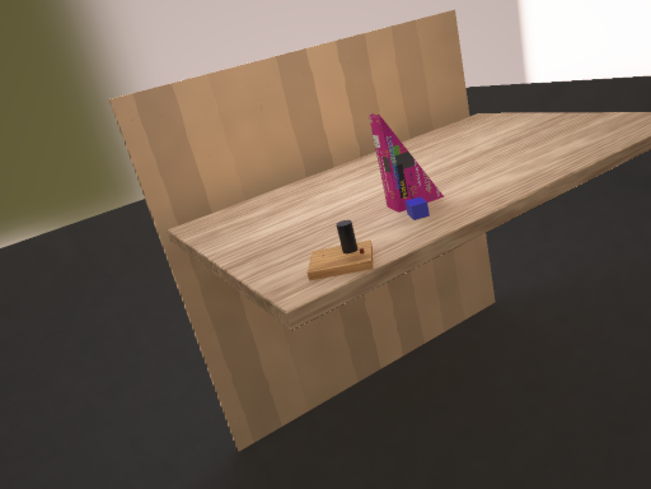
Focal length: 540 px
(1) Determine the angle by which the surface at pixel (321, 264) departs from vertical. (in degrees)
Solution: 89
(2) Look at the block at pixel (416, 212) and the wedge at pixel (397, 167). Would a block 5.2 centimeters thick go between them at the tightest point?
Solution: no
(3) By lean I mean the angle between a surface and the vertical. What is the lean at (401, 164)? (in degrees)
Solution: 0
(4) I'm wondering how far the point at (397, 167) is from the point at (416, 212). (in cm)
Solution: 9.4
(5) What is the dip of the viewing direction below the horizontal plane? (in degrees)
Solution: 20
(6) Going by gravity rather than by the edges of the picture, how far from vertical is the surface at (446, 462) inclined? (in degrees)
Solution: 90
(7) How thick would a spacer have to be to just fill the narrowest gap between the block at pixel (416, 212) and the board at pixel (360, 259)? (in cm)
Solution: 11.4
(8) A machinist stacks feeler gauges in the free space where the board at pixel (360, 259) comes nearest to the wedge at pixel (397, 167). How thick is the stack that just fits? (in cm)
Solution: 15.3
